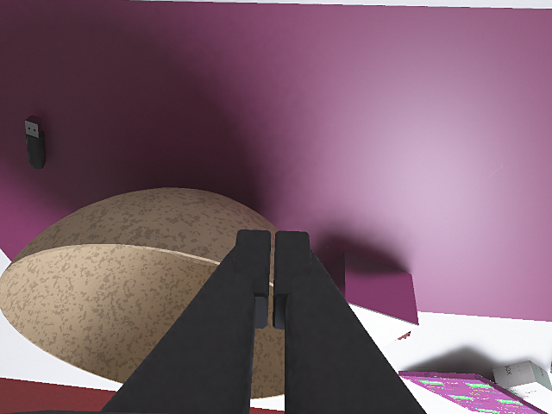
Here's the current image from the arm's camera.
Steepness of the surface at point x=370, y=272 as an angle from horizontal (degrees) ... 90
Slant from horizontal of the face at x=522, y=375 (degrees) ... 90
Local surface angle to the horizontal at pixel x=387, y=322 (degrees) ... 0
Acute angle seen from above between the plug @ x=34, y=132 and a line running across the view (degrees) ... 69
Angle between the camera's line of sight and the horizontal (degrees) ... 42
